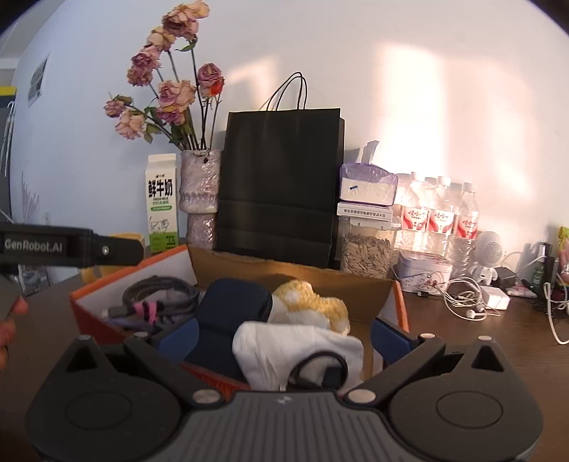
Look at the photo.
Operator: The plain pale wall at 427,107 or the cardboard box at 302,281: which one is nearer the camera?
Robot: the cardboard box
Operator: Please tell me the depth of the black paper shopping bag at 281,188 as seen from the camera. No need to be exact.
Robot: 52 cm
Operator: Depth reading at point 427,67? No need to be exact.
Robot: 43 cm
